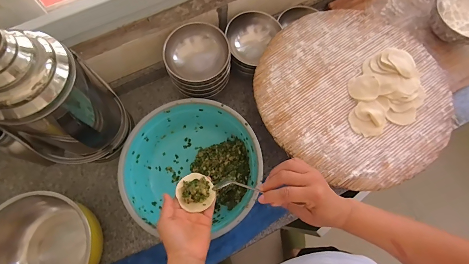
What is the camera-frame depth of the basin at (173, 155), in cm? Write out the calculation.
Opposite edges: (118, 168), (263, 168)
True size parallel to the image plane ≈ 32.8 cm
Size in pixels = 263 − 118 = 145 px
Focal length ≈ 270 px
Distance from the camera = focal length × true size ÷ size in pixels = 270 × 32.8 ÷ 145 = 61.1 cm
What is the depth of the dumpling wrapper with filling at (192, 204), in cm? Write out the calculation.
Opposite edges: (174, 193), (215, 193)
True size parallel to the image plane ≈ 7.5 cm
Size in pixels = 215 − 174 = 41 px
Distance from the camera = focal length × true size ÷ size in pixels = 270 × 7.5 ÷ 41 = 49.4 cm
